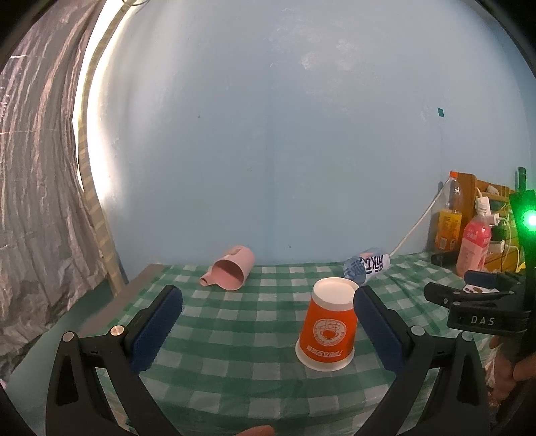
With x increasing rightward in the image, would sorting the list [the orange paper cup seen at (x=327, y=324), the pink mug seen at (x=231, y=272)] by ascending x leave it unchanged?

No

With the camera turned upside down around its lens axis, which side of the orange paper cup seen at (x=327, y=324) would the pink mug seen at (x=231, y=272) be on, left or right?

Right

